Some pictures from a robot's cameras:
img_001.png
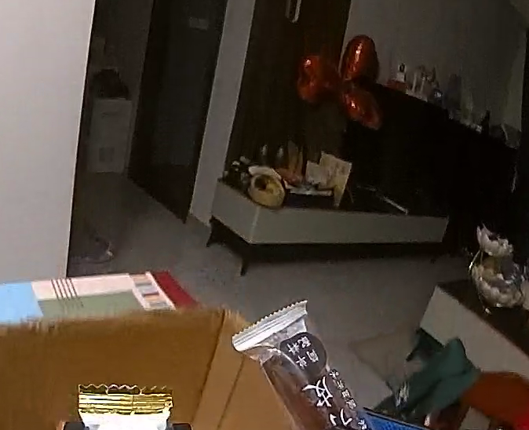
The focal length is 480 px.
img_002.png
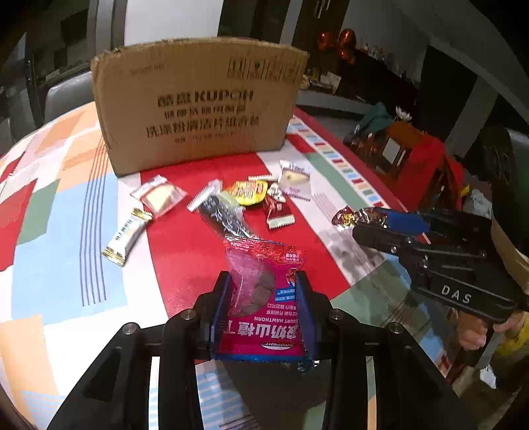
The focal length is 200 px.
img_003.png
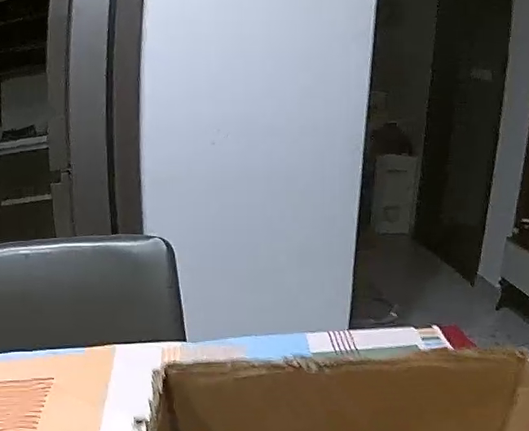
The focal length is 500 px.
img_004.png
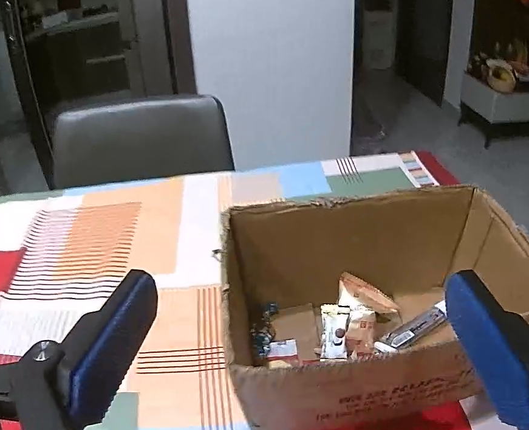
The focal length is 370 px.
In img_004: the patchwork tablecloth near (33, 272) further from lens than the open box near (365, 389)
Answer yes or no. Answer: yes
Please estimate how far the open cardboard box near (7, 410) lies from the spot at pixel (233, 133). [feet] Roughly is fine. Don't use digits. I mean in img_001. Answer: eight feet
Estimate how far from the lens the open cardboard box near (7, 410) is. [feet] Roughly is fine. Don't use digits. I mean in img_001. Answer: one foot
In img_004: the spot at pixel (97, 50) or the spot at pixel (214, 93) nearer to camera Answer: the spot at pixel (214, 93)
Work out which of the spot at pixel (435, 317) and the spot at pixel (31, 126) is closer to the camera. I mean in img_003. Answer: the spot at pixel (435, 317)
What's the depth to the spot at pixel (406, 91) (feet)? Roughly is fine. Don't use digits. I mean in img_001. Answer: ten feet
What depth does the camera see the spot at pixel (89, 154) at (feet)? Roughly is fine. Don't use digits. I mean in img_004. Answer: two feet
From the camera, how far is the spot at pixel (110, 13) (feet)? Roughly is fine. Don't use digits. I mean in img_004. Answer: nine feet
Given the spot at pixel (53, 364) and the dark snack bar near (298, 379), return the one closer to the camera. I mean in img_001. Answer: the dark snack bar near (298, 379)
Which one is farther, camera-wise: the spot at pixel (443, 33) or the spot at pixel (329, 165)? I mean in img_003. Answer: the spot at pixel (443, 33)
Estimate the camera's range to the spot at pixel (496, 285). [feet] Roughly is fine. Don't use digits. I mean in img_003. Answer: eight feet
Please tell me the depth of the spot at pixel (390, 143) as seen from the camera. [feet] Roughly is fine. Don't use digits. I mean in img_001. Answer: ten feet
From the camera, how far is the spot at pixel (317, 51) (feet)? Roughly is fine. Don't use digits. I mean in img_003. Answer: four feet
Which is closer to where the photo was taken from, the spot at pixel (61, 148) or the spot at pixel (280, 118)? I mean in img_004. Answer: the spot at pixel (61, 148)
